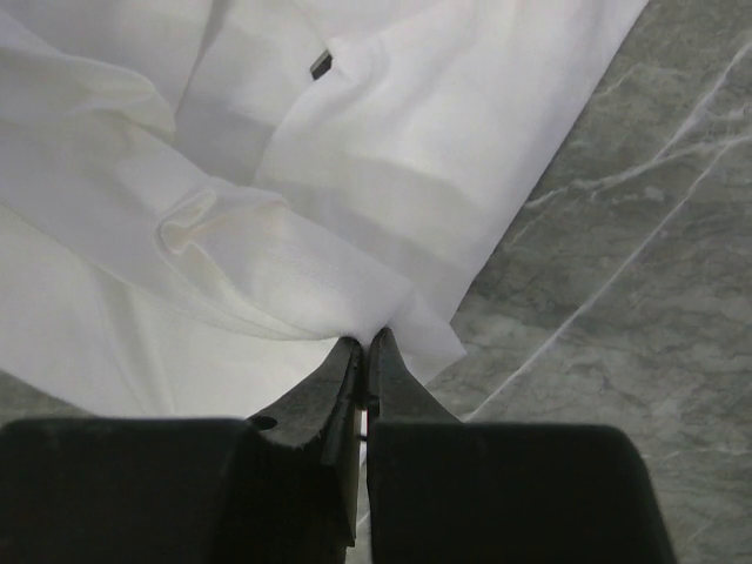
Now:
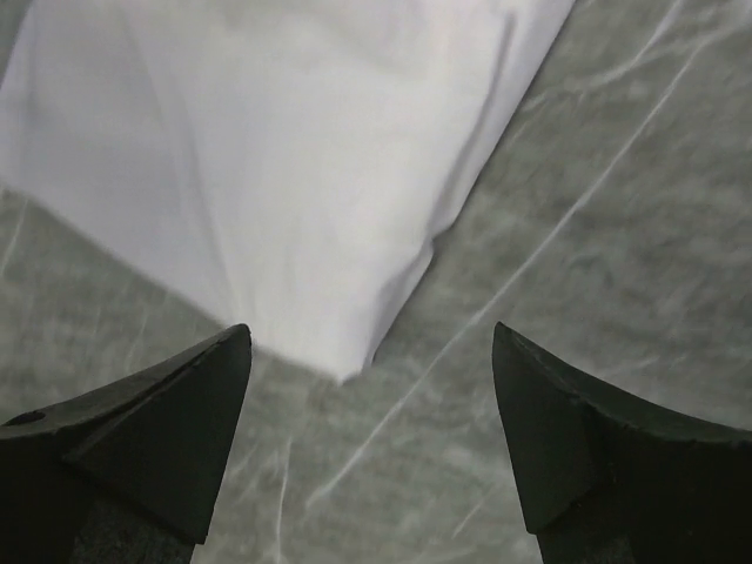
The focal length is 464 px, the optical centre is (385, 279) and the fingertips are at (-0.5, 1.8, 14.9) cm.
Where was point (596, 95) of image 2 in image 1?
[610, 193]
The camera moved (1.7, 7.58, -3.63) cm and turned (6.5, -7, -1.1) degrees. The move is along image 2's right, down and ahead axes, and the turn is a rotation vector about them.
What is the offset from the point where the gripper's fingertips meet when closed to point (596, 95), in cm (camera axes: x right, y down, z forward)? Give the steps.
In image 1: (610, 193)
Lens distortion: small
Without the rotation = (610, 193) rotated by (-6.5, 7, 1.1) degrees = (682, 248)
Shift in y = 248 - 95 = 153 px
Pixels from centre = 248 - 279 = -31 px
Depth = (focal length · move down - pixels from centre · move ahead) / shift = (464 · 7.58 - (-31) · (-3.63)) / 153 = (3517.12 - 112.53) / 153 = 3404.59 / 153 = 22.3 cm
Right of the camera ≈ 10.3 cm
Down from the camera ≈ -9.0 cm
Offset = (right, down, depth) - fingertips = (10.3, -9.0, 22.3) - (-0.5, 1.8, 14.9) = (10.8, -10.8, 7.4) cm
If I closed now, would that point be between the fingertips? no
